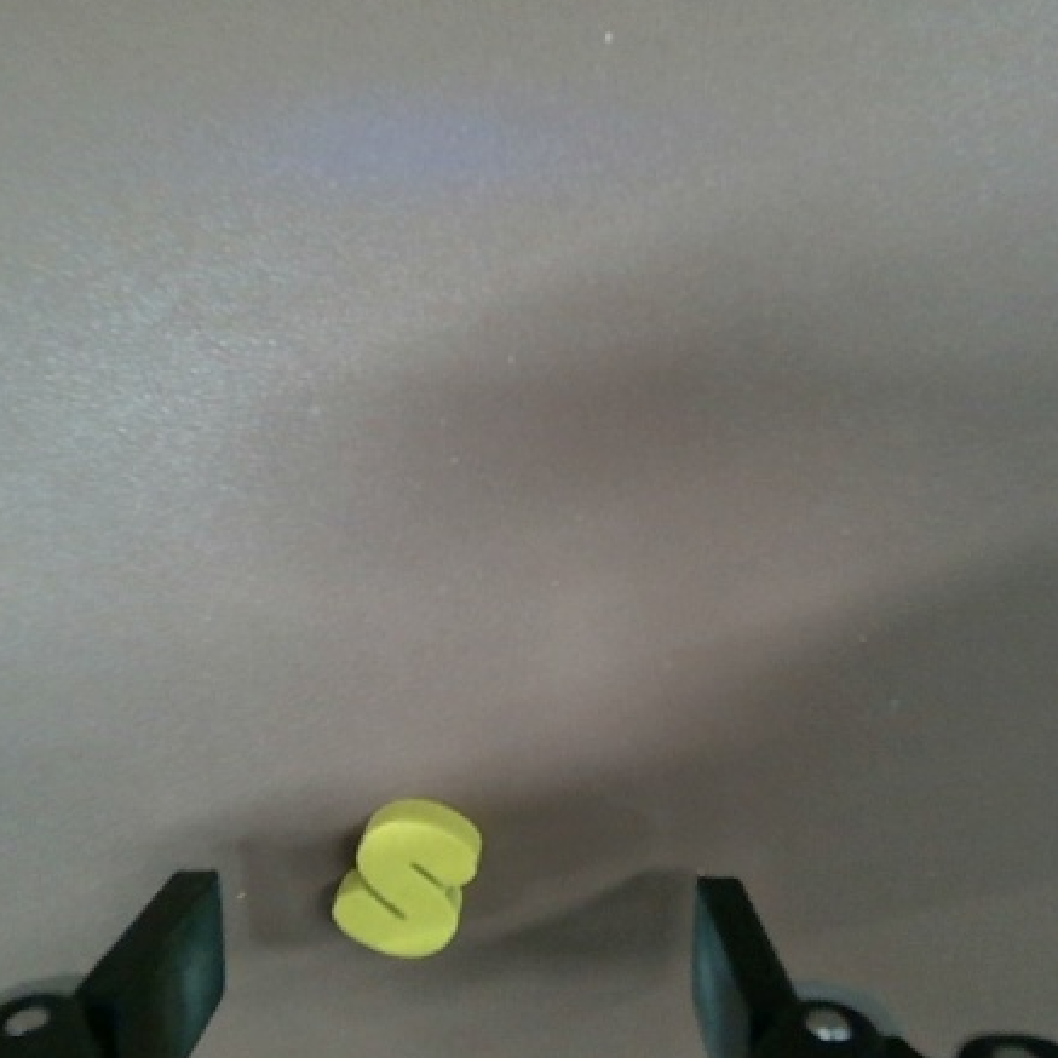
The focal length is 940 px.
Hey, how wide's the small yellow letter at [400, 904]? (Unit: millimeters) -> That'd be about 18 millimeters.
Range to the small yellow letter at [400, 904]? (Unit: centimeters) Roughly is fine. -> About 15 centimeters from the camera.
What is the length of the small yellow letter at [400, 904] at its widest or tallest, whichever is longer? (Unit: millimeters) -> close to 26 millimeters
